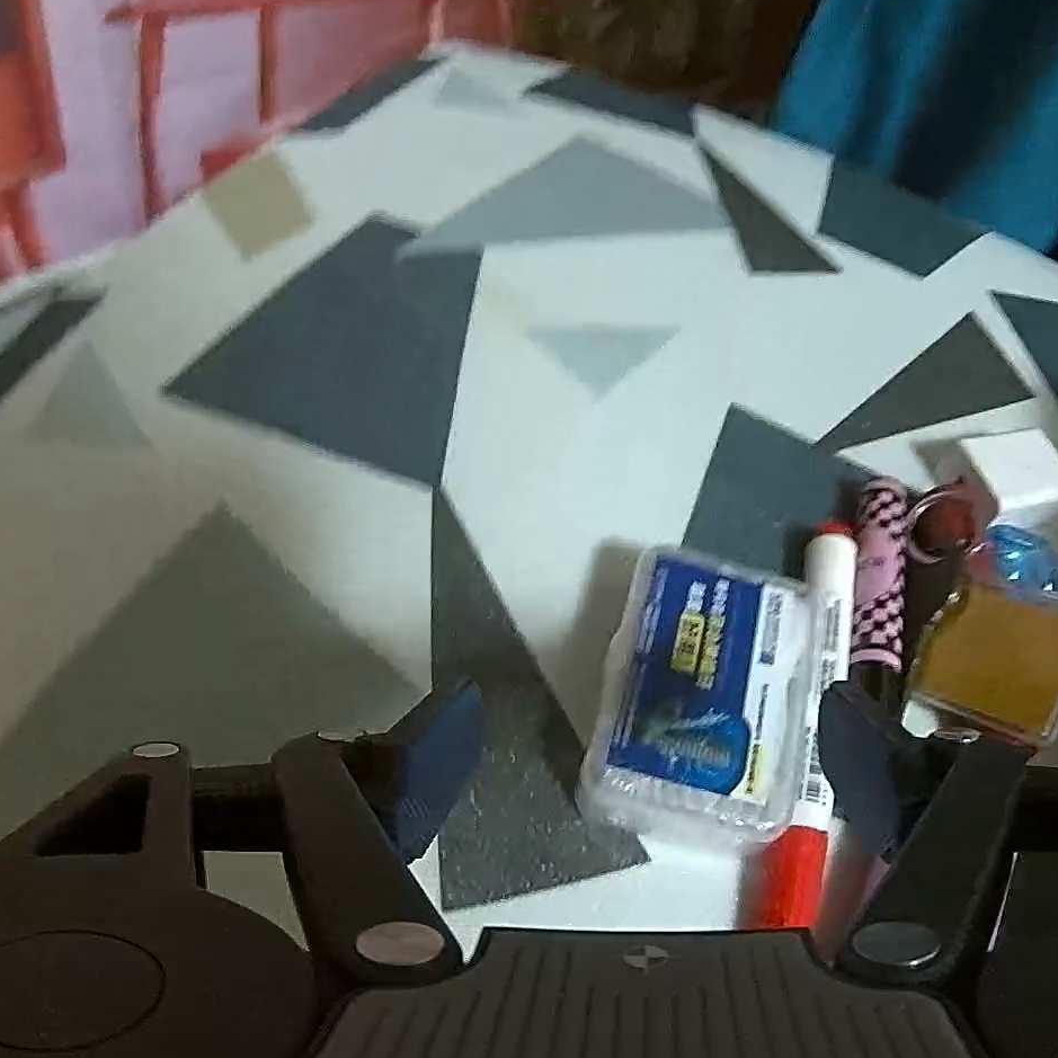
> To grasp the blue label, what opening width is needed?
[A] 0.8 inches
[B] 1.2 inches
B
